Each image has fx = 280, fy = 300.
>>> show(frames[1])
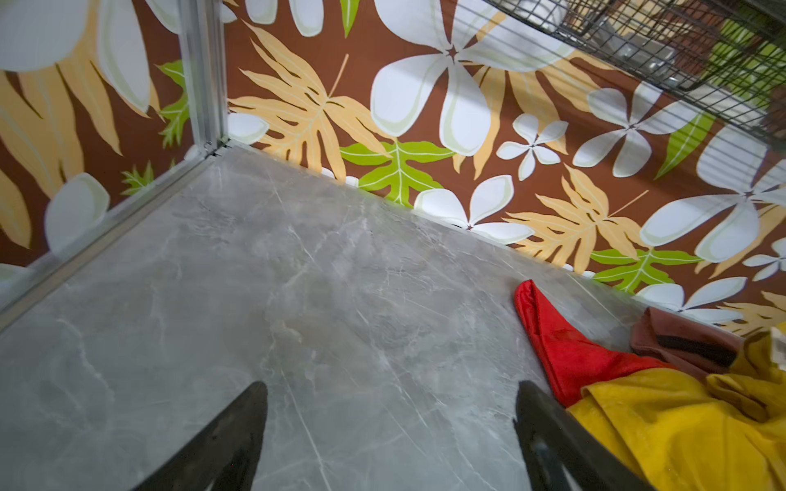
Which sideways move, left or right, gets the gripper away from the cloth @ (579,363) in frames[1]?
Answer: Left.
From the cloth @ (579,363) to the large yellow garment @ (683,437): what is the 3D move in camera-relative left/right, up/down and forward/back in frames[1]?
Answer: 0.031 m right / 0.024 m down / 0.087 m back.
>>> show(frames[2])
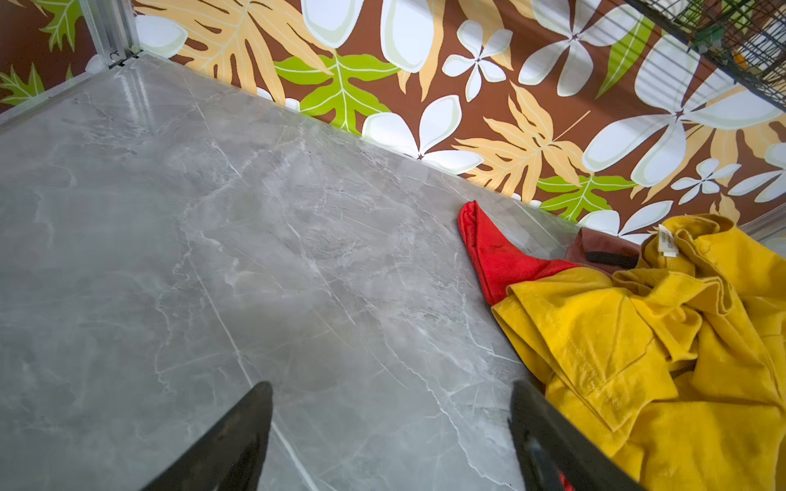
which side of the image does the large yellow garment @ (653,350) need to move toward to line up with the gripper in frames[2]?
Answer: Left.
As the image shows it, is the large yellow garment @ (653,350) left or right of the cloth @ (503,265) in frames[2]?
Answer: Right.
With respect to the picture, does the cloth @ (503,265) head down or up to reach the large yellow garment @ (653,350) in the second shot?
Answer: Down.
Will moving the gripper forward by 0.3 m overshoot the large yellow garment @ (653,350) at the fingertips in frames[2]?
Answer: Yes.
